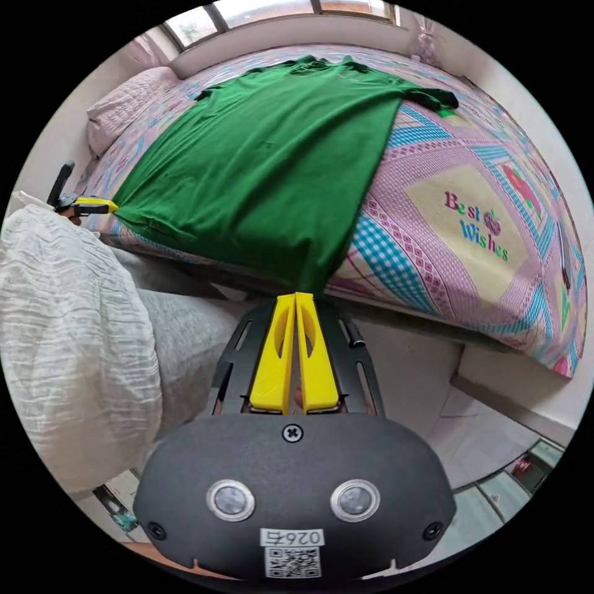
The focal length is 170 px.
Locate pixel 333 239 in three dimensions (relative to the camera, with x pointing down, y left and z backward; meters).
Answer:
(-0.063, -0.035, -0.173)

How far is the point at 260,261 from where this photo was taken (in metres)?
0.218

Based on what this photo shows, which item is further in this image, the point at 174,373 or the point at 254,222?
the point at 254,222

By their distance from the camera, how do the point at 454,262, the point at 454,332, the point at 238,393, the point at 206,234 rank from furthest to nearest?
1. the point at 454,332
2. the point at 206,234
3. the point at 454,262
4. the point at 238,393

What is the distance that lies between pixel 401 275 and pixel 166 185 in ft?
1.317

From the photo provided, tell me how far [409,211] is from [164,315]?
321 mm

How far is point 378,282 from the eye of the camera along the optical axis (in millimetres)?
183

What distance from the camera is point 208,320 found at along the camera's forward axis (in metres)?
0.231

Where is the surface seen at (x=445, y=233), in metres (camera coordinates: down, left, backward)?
(-0.081, -0.179, -0.160)

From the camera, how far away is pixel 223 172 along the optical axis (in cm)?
20.3

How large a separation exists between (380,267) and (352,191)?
92 mm

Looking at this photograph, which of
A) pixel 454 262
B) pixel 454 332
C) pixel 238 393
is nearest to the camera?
pixel 238 393

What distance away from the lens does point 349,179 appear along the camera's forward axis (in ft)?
0.563

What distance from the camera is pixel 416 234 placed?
164 millimetres

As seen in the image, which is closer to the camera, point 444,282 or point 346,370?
point 346,370

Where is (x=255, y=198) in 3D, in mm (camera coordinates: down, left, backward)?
(-126, 54, -192)

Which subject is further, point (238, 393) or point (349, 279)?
point (349, 279)

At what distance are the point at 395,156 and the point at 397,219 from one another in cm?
10.3

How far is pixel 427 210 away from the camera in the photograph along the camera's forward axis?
0.538ft

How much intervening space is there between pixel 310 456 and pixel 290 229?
0.191 m

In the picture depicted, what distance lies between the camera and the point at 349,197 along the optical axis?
171mm

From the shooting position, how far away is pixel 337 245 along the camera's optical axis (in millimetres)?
173

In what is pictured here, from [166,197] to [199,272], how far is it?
21.8cm
